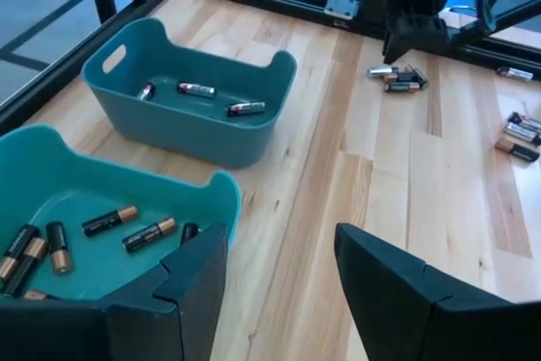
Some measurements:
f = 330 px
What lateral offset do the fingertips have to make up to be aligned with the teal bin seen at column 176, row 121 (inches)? 3.4 in to the left
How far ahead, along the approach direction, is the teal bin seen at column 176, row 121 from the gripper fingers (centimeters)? about 22.1 cm
